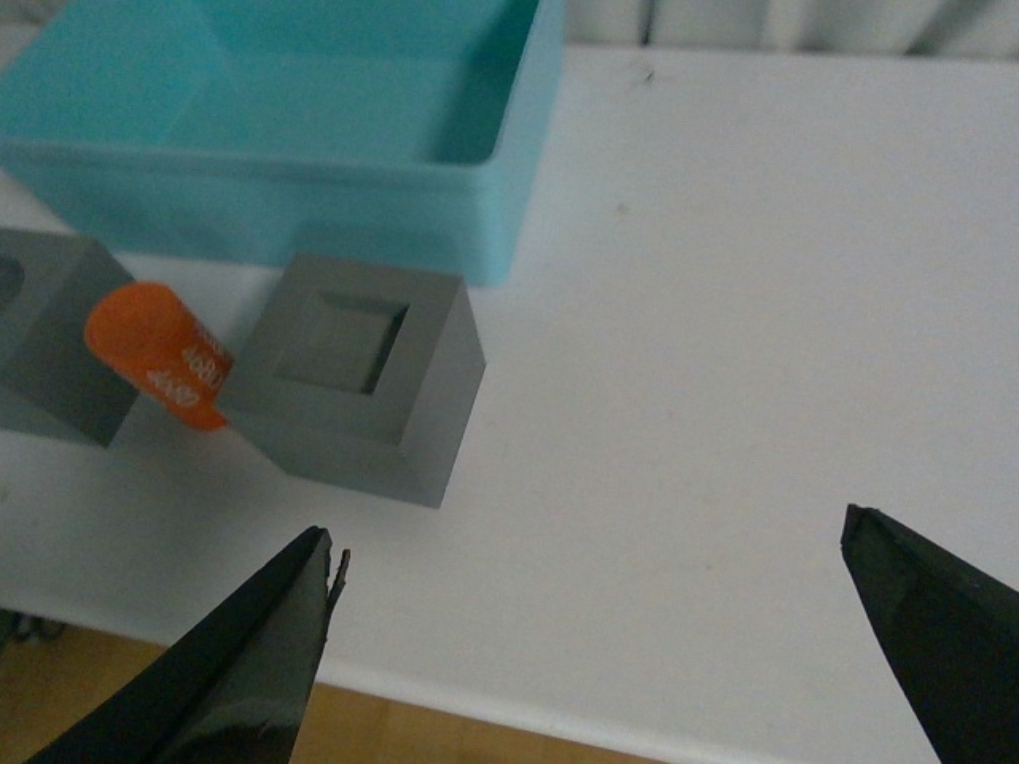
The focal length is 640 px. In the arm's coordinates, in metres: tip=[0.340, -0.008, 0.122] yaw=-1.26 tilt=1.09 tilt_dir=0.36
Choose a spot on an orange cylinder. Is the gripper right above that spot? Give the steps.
Orange cylinder: at (144, 333)
Spot straight below the gripper: (568, 698)
Error right in the image: about -0.197 m
Error up in the image: about 0.147 m
Image right, in the arm's axes = (cos(yaw), sin(yaw)) = (cos(-1.26), sin(-1.26)) = (0.306, -0.952)
Image up, in the arm's axes = (-sin(yaw), cos(yaw)) = (0.952, 0.306)
Move = error right * image right + error up * image up = -0.197 * (0.306, -0.952) + 0.147 * (0.952, 0.306) = (0.080, 0.233) m
Goal = tip + move = (0.340, -0.008) + (0.080, 0.233) = (0.420, 0.225) m
Distance to move = sqrt(0.080^2 + 0.233^2) = 0.246 m
Lined up (within 0.02 m)? 0.246 >= 0.02, so no
